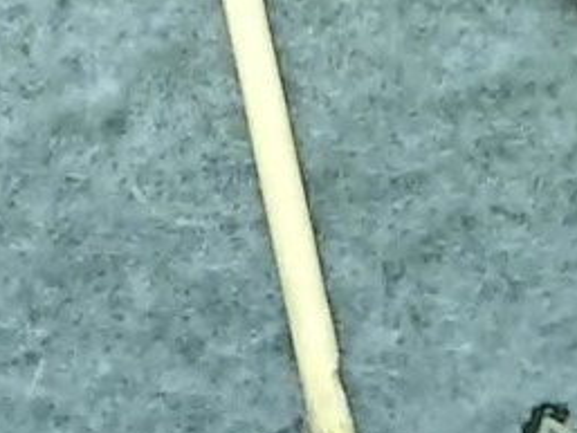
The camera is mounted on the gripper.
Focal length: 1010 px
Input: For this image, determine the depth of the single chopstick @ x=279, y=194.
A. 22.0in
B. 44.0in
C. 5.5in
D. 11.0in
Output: C
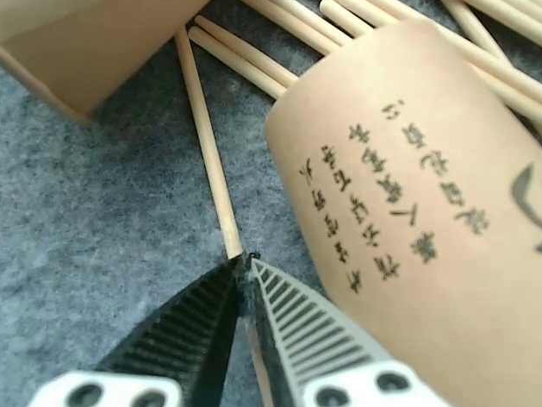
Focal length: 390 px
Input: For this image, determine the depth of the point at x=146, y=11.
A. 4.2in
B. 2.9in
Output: A
